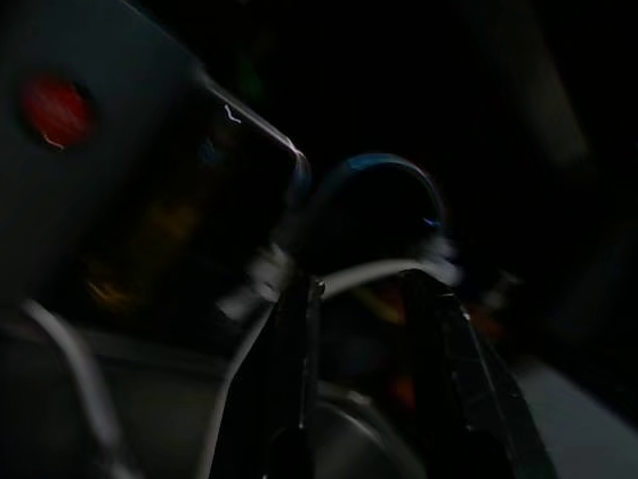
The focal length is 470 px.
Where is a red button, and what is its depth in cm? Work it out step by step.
Pixel: (56, 112)
Edge pixels: (35, 128), (78, 90)
Apparent size = sqrt((78 - 35)^2 + (128 - 90)^2) = 57 px
Actual size ≈ 3.5 cm
Depth = focal length * actual size / apparent size = 470 * 3.5 / 57 = 28.9 cm
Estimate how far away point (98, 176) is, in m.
0.339
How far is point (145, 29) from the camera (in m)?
0.300
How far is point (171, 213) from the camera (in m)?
0.462
